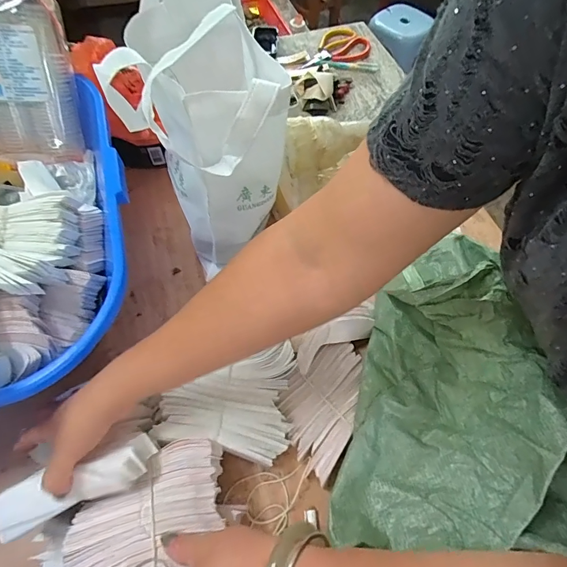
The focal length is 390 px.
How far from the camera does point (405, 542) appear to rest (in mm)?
439

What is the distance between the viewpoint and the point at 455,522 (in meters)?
0.427

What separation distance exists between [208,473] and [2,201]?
1.487 feet

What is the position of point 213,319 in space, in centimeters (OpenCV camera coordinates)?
(-5.8, 3.0, 33.4)

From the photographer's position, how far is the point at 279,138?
1.400 feet

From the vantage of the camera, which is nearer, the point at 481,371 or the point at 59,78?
the point at 481,371

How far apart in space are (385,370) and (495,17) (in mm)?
418

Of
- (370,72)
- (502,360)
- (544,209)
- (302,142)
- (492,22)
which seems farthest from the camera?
(370,72)

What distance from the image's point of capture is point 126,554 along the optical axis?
37.2cm

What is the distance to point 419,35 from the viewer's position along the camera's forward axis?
1.615 metres

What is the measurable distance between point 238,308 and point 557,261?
23.0cm

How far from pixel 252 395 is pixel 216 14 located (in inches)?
16.15

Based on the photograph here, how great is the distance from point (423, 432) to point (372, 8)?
88.77 inches

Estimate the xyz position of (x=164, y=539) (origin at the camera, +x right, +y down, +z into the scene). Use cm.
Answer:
(-10.6, 22.9, 37.2)

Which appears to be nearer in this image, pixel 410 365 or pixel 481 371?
pixel 481 371

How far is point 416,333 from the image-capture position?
518mm

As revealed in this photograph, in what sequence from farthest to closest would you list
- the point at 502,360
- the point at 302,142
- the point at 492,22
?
the point at 302,142, the point at 502,360, the point at 492,22

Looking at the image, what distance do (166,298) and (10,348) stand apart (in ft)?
0.701

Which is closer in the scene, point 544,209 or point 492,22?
point 492,22

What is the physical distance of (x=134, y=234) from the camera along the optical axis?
2.121 feet

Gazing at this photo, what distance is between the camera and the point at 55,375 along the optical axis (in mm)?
396

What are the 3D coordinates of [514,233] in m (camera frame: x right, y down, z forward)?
(0.155, -0.034, 0.255)

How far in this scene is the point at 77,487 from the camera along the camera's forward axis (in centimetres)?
39.9
